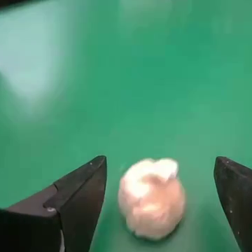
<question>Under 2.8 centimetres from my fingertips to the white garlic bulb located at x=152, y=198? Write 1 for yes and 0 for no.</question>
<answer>1</answer>
